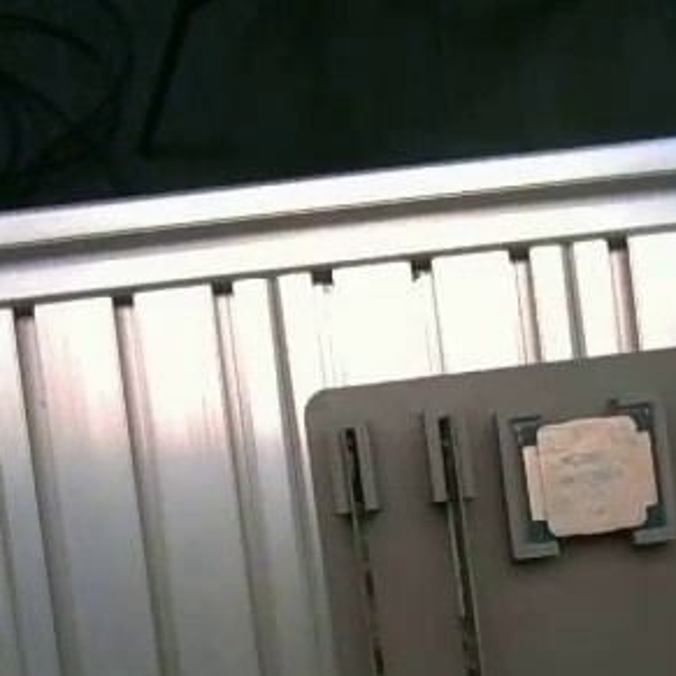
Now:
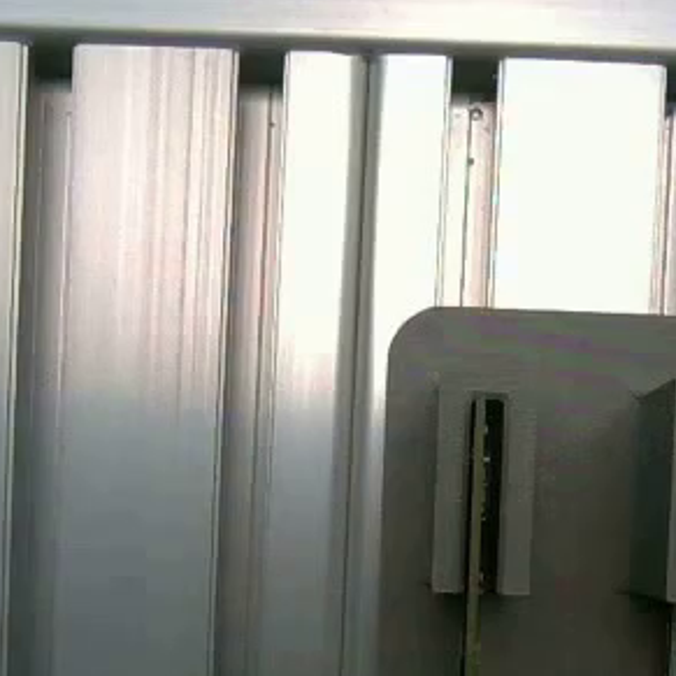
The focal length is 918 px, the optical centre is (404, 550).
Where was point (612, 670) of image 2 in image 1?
[427, 540]
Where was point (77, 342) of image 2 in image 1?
[157, 433]
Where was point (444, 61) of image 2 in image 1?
[307, 274]
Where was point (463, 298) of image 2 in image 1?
[333, 383]
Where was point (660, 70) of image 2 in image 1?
[407, 263]
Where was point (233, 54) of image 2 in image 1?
[208, 286]
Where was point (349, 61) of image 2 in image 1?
[263, 281]
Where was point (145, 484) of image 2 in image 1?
[200, 493]
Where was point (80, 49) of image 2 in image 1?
[136, 296]
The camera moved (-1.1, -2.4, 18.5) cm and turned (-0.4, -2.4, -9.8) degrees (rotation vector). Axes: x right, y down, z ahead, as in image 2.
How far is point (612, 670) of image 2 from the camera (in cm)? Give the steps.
Match in image 1: (427, 540)
Lens distortion: small
Corrected for the turn = (427, 540) rotated by (0.4, 2.4, 9.8) degrees = (467, 541)
Disparity in x = 467 − 612 = -145 px
Pixels from centre = 467 − 404 = 63 px
Depth = (focal length × move right − pixels from centre × move ahead) ÷ disparity = (918 × (-1.1) − 63 × 18.5) ÷ (-145) = (-1009.8 − 1165.5) ÷ (-145) = -2175.3 ÷ (-145) = 15.0 cm
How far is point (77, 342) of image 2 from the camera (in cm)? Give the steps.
Match in image 1: (157, 433)
Lens distortion: small
Corrected for the turn = (157, 433) rotated by (0.4, 2.4, 9.8) degrees = (221, 391)
Disparity in x = 221 − 77 = 144 px
Pixels from centre = 221 − 404 = -183 px
Depth = (focal length × move right − pixels from centre × move ahead) ÷ disparity = (918 × (-1.1) − (-183) × 18.5) ÷ 144 = (-1009.8 − (-3385.5)) ÷ 144 = 2375.7 ÷ 144 = 16.5 cm
